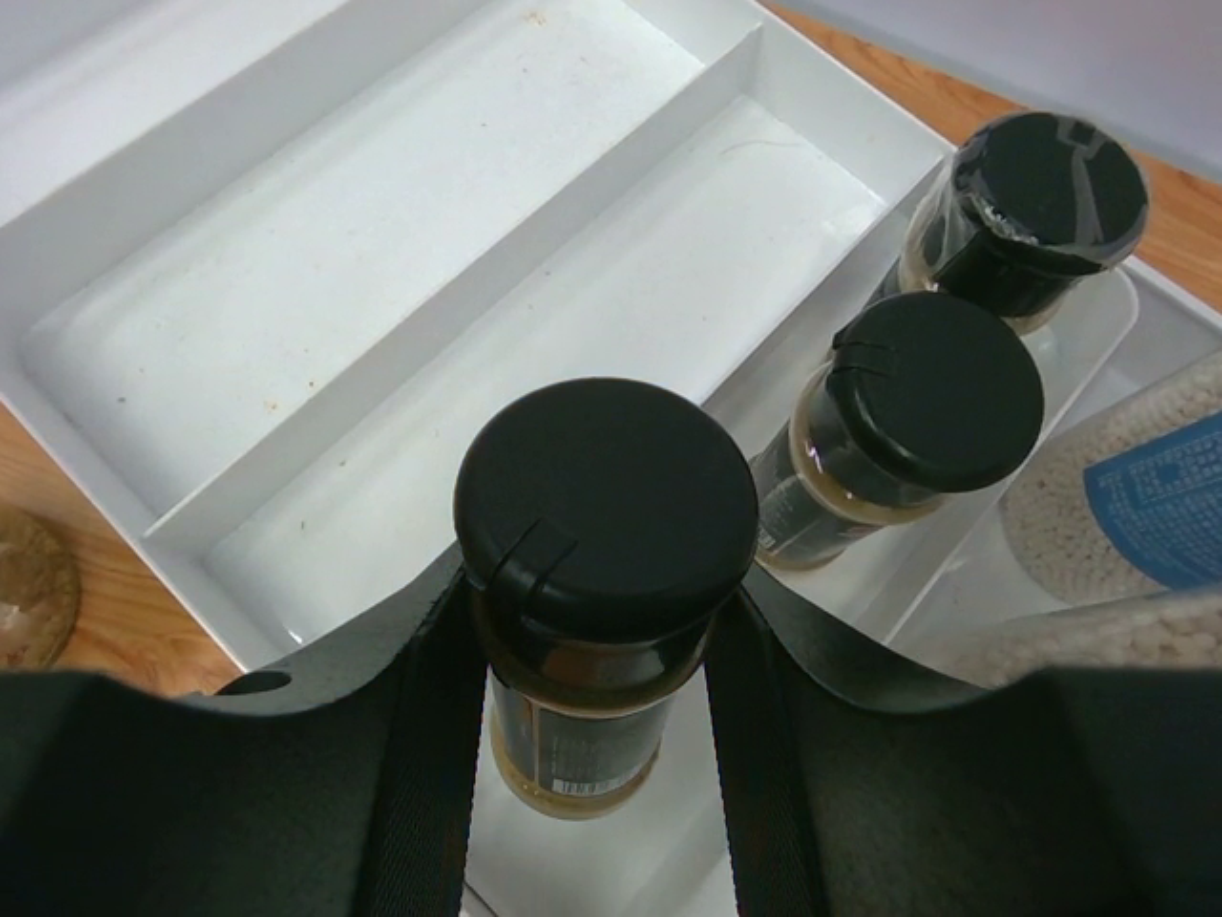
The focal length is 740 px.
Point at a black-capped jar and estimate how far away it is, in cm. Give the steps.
Position in the image: (1037, 205)
Opposite edges: (934, 188), (1099, 272)
Size in the image = √((1099 - 934)² + (272 - 188)²) = 185 px
Actual size ≈ 3.9 cm
Depth = focal length · actual size / size in the image = 740 · 3.9 / 185 = 15.6 cm
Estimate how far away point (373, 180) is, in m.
0.268
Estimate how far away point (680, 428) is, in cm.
10.6
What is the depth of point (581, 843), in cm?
20.3
